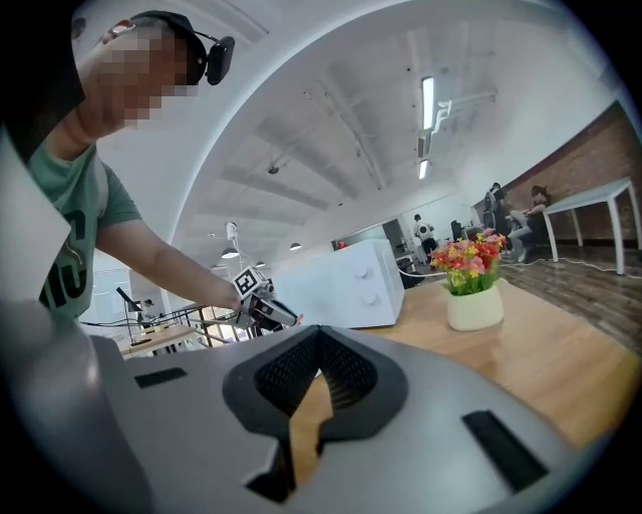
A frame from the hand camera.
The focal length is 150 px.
(1) Relative to the camera, is point (370, 157) farther off than point (399, 167)? Answer yes or no.
Solution: no
(2) Determine whether point (368, 262) is positioned at a distance of less than 0.3 m from the camera. Answer yes or no.
Solution: no
(3) Find the real distance, not the image one, between point (219, 259) and point (368, 262). Use meters.
Solution: 7.22
(4) depth of point (295, 163)
Use meters.
Solution: 3.42
(5) Estimate how far from the lens point (219, 259) is. Use meters.
Solution: 5.91
